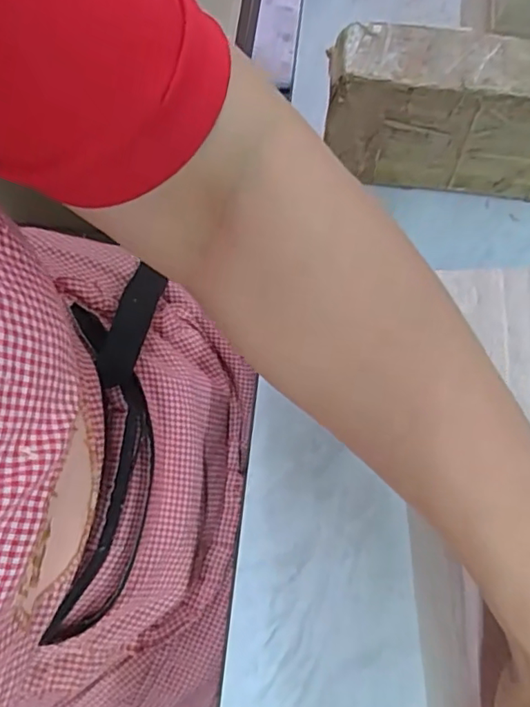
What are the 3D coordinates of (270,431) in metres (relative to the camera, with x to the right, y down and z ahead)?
(0.004, 0.056, 0.386)

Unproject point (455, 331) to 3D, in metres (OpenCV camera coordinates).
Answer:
(0.069, -0.007, 0.202)

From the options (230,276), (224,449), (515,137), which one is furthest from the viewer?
(224,449)

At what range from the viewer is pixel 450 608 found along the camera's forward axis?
289 millimetres

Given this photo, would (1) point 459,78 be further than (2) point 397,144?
No

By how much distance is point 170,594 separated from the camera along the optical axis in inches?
15.07

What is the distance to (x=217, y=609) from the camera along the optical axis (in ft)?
1.444

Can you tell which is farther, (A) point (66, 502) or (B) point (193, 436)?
(B) point (193, 436)

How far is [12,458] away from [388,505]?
259mm

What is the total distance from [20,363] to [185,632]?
0.323 meters

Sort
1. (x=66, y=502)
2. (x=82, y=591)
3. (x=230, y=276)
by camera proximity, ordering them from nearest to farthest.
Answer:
(x=230, y=276) < (x=66, y=502) < (x=82, y=591)

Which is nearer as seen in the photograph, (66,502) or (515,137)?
(66,502)

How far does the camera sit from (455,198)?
0.443 meters

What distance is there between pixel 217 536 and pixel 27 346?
1.036 ft

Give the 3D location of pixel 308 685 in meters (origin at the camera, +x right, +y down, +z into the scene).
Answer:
(0.028, 0.217, 0.341)

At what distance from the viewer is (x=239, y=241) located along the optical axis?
0.194 metres

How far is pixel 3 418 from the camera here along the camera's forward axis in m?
0.181

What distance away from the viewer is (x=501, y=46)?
0.356 meters

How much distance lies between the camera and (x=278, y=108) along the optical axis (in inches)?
7.60

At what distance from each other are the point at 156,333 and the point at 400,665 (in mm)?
286

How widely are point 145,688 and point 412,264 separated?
39.1 cm

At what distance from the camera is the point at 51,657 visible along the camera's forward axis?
33.5cm

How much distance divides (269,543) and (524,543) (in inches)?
7.96
